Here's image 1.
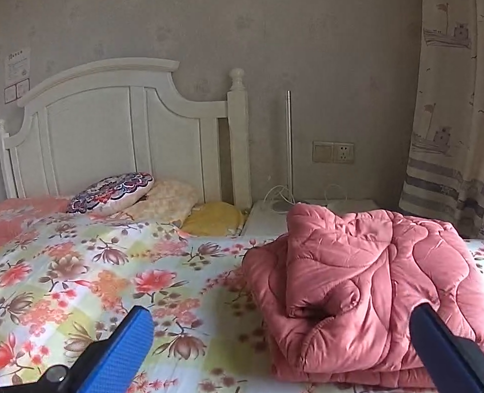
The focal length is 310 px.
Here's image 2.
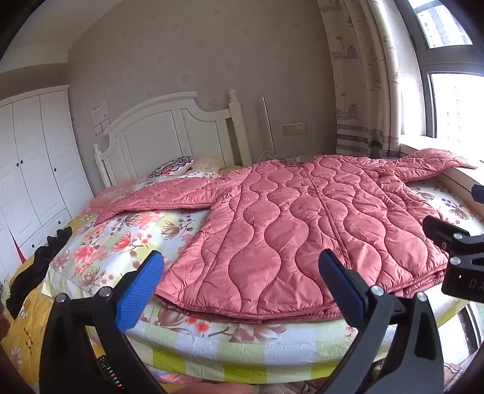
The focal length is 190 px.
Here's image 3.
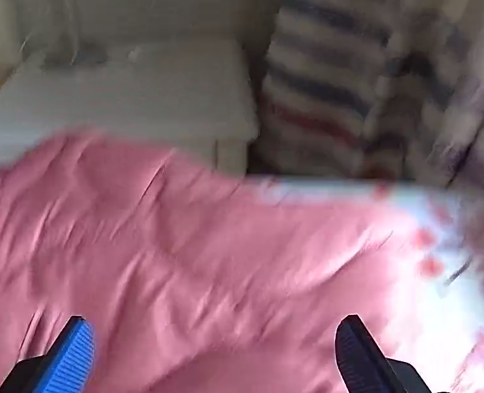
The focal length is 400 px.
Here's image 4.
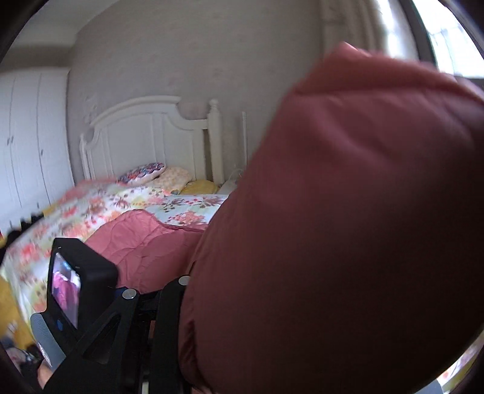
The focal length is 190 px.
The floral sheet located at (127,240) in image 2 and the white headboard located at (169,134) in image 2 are 1.154 meters apart.
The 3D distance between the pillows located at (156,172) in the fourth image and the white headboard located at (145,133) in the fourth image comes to 0.410 meters.
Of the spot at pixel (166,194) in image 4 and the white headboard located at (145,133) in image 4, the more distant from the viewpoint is the white headboard located at (145,133) in image 4.
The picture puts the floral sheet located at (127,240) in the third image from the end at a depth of 0.392 meters.
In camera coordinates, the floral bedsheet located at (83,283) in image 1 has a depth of 0.452 meters.
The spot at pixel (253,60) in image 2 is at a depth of 1.049 meters.
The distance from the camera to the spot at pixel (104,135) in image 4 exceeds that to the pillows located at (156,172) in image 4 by 0.191 meters.
